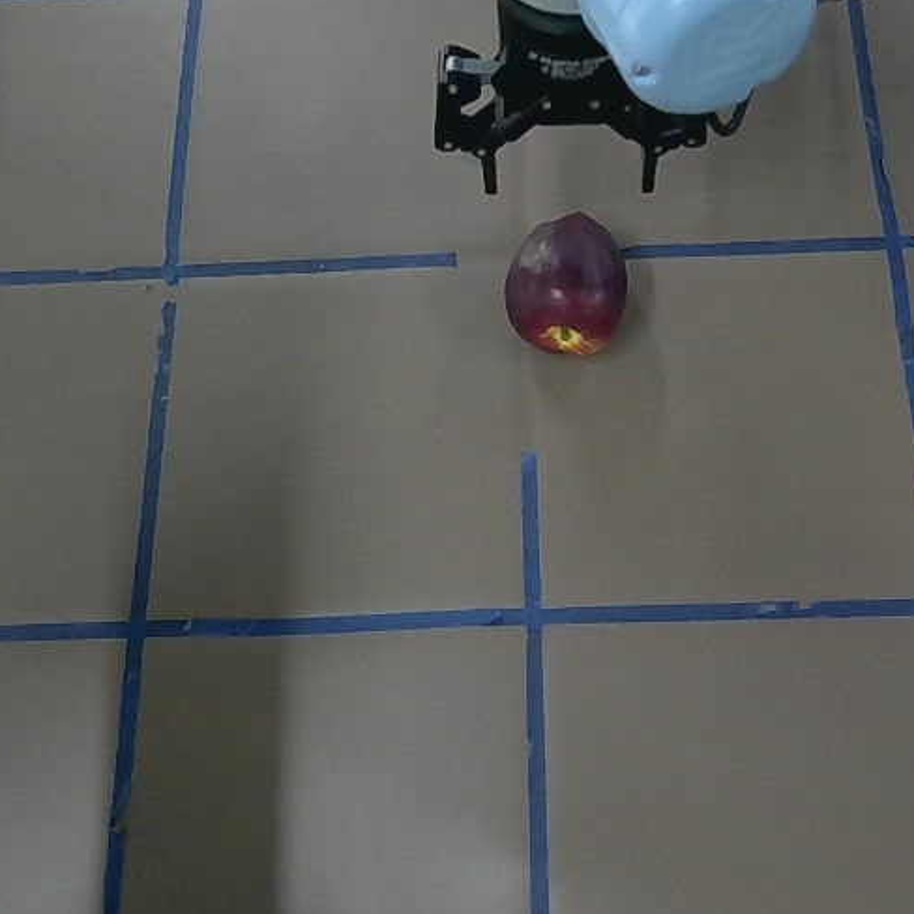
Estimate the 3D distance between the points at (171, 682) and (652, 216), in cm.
42.8
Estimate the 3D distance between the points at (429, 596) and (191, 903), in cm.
21.3
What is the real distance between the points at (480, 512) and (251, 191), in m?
0.281
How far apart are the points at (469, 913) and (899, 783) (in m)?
0.252
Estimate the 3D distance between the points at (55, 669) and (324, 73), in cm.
44.1
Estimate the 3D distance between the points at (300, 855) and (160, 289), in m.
0.374
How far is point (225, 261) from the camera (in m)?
0.900
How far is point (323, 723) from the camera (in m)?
0.767
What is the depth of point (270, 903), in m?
0.728
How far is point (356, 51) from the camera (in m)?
0.957
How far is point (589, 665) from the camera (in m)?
0.772
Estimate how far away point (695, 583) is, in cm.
79.1
